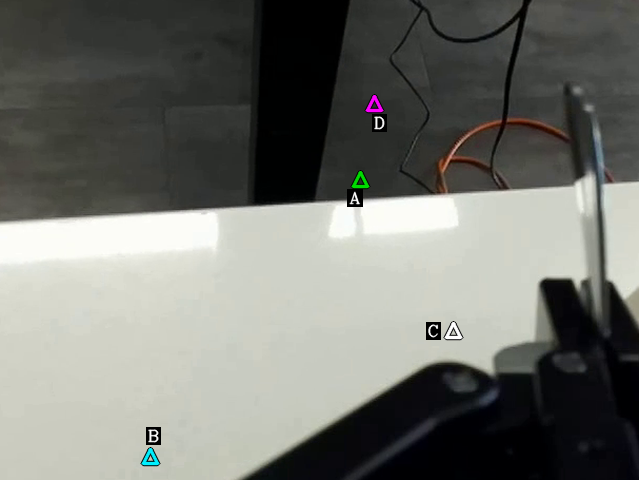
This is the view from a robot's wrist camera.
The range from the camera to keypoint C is 8.7 inches.
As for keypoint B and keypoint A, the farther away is keypoint A.
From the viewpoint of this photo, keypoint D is 51.8 inches away.
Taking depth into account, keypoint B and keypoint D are 45.6 inches apart.
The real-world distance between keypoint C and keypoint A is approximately 40.6 inches.
